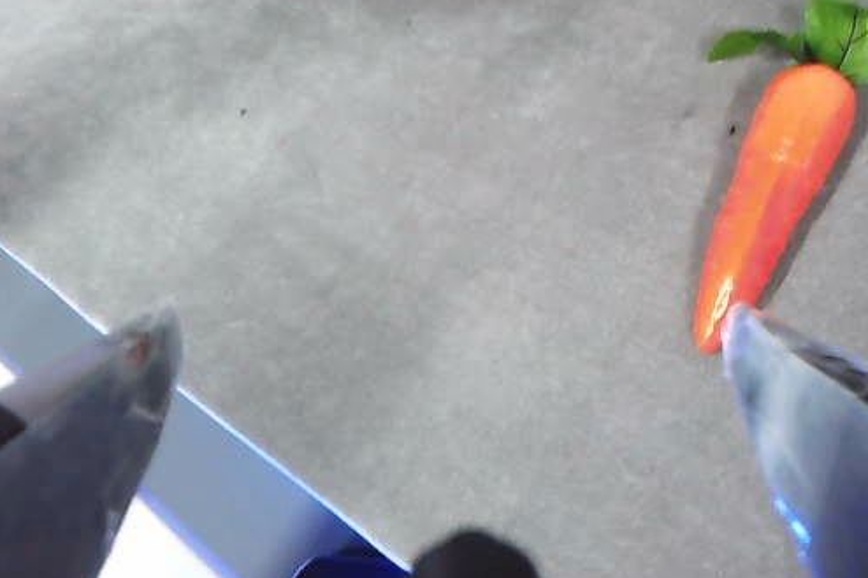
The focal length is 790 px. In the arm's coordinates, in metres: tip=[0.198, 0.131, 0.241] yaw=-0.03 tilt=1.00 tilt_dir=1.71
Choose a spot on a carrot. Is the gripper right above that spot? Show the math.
Carrot: pixel (779, 180)
Where the gripper would land: (605, 565)
Offset right in the image ≈ 0.096 m
Offset up in the image ≈ 0.145 m
Image right, in the arm's axes = (cos(yaw), sin(yaw)) = (cos(-0.03), sin(-0.03)) = (1.000, -0.030)
Image up, in the arm's axes = (-sin(yaw), cos(yaw)) = (0.030, 1.000)
Move = offset right × image right + offset up × image up = 0.096 × (1.000, -0.030) + 0.145 × (0.030, 1.000) = (0.100, 0.142) m
Goal = tip + move = (0.198, 0.131) + (0.100, 0.142) = (0.298, 0.273) m
Distance to move = √(0.100² + 0.142²) = 0.174 m
Lined up (within 0.02 m)? 0.174 ≥ 0.02, so no
